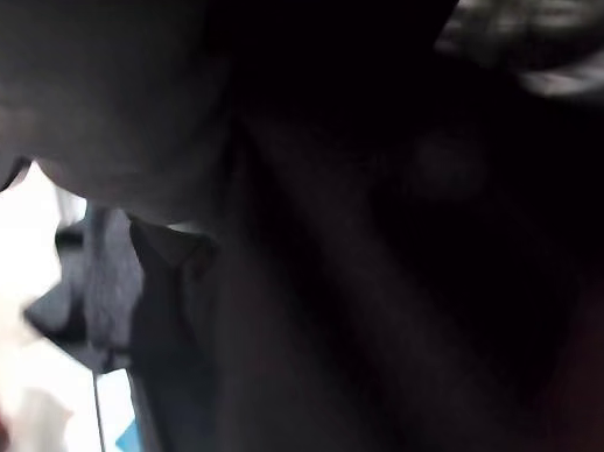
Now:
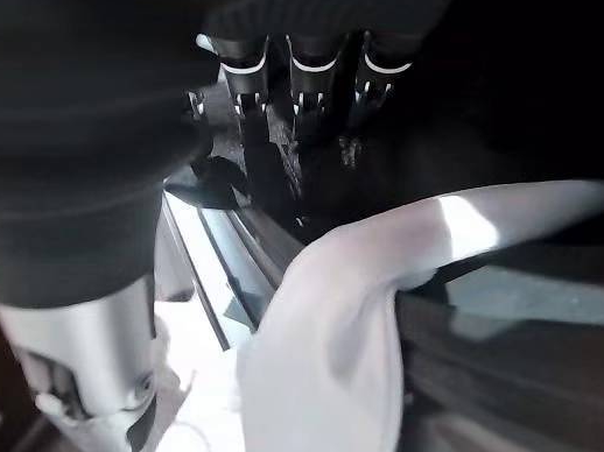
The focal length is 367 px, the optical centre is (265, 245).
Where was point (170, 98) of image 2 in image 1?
on the gripper
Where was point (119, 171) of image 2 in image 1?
on the gripper
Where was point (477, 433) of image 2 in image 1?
out of view
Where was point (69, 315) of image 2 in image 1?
moved
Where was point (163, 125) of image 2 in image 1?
on the gripper
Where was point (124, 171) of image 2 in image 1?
on the gripper
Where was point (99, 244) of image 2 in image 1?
on the gripper
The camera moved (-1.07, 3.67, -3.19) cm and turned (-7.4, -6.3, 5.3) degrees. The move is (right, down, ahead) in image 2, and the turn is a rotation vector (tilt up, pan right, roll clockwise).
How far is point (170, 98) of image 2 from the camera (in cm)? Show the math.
In image 1: it moves with the camera, so can't triangulate
Depth ≈ 6.0 cm
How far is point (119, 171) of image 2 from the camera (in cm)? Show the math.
In image 1: it moves with the camera, so can't triangulate
Depth ≈ 6.2 cm
